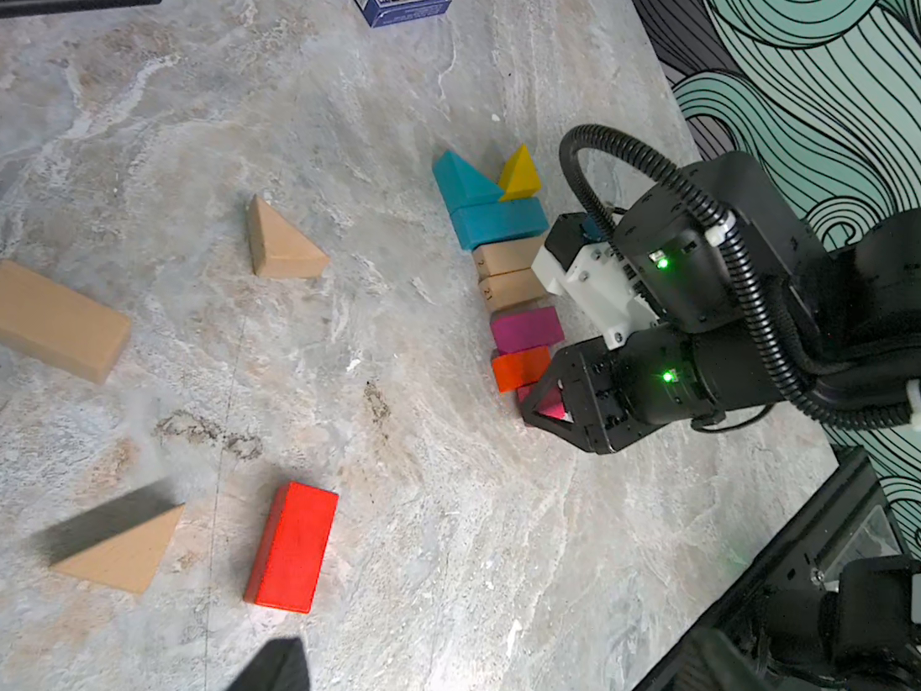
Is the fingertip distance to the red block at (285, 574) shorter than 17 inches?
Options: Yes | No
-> Yes
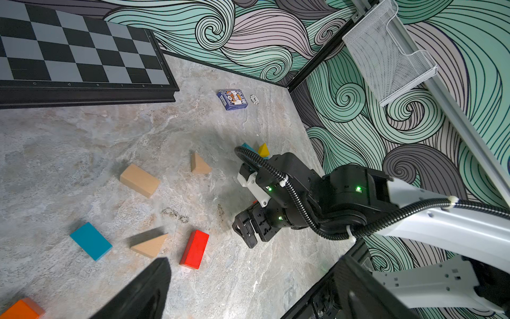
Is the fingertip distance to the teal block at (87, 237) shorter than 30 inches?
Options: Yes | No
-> Yes
